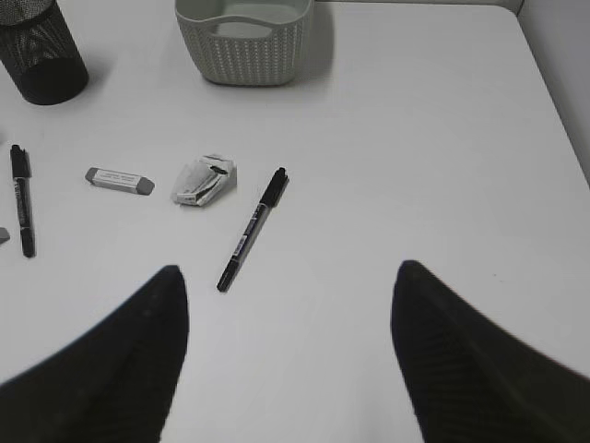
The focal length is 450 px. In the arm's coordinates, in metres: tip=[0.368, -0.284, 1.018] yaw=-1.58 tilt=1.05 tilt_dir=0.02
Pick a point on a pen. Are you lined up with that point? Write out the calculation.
Pen: at (269, 200)
Going straight down, the gripper lands: below the image
Gap right in the image ~ -0.028 m
Gap up in the image ~ 0.206 m
Image right, in the arm's axes = (cos(yaw), sin(yaw)) = (cos(-1.58), sin(-1.58)) = (-0.009, -1.000)
Image up, in the arm's axes = (-sin(yaw), cos(yaw)) = (1.000, -0.009)
Move = gap right * image right + gap up * image up = -0.028 * (-0.009, -1.000) + 0.206 * (1.000, -0.009) = (0.206, 0.026) m
New position = tip + move = (0.368, -0.284) + (0.206, 0.026) = (0.574, -0.258) m
Length of the move = sqrt(0.206**2 + 0.026**2) = 0.208 m
Lined up (within 0.02 m)? 0.208 >= 0.02, so no
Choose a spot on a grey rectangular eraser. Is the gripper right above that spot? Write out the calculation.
Grey rectangular eraser: at (107, 179)
Going straight down, the gripper lands: below the image
Gap right in the image ~ -0.186 m
Gap up in the image ~ 0.233 m
Image right, in the arm's axes = (cos(yaw), sin(yaw)) = (cos(-1.58), sin(-1.58)) = (-0.009, -1.000)
Image up, in the arm's axes = (-sin(yaw), cos(yaw)) = (1.000, -0.009)
Move = gap right * image right + gap up * image up = -0.186 * (-0.009, -1.000) + 0.233 * (1.000, -0.009) = (0.235, 0.184) m
New position = tip + move = (0.368, -0.284) + (0.235, 0.184) = (0.603, -0.100) m
Length of the move = sqrt(0.235**2 + 0.184**2) = 0.298 m
Lined up (within 0.02 m)? 0.298 >= 0.02, so no
